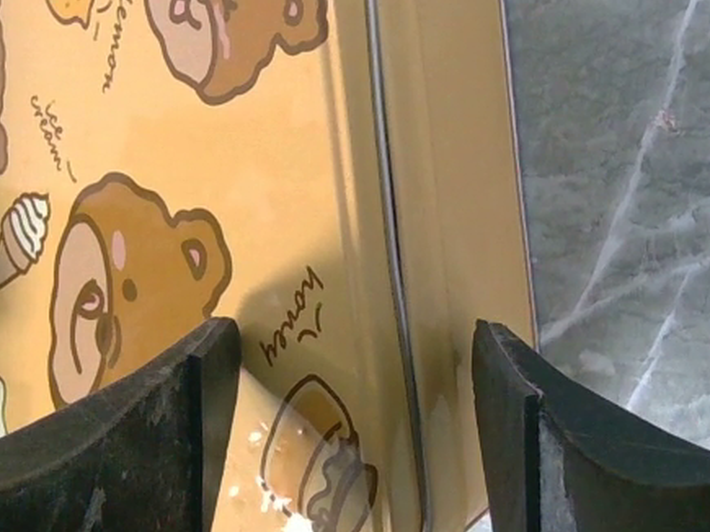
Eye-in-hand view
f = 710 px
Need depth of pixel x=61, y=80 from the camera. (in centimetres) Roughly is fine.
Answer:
About 19 centimetres.
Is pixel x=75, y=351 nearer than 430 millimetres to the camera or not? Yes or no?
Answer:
Yes.
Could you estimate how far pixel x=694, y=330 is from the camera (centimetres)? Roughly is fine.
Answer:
About 16 centimetres.
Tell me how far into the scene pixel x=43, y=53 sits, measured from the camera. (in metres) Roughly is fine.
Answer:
About 0.19 metres.
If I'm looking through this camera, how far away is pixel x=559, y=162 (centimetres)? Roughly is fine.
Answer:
About 17 centimetres.
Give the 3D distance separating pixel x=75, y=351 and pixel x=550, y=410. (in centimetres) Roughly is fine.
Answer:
About 14 centimetres.
